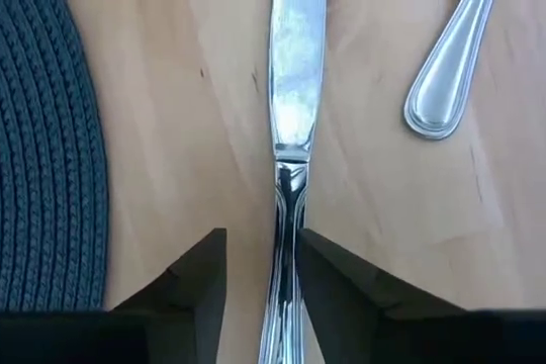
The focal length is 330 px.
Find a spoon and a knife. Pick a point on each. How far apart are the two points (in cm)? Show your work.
Spoon: pixel (445, 75), depth ~ 11.4 cm
Knife: pixel (288, 121), depth ~ 11.5 cm
Difference in the image plane ~ 5.8 cm
Depth difference = 11.5 - 11.4 = 0.1 cm
Distance = sqrt(difference in the image plane**2 + depth difference**2) = sqrt(5.8**2 + 0.1**2) = 5.8 cm
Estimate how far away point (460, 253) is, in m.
0.117
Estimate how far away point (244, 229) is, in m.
0.118
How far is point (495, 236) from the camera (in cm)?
11.7
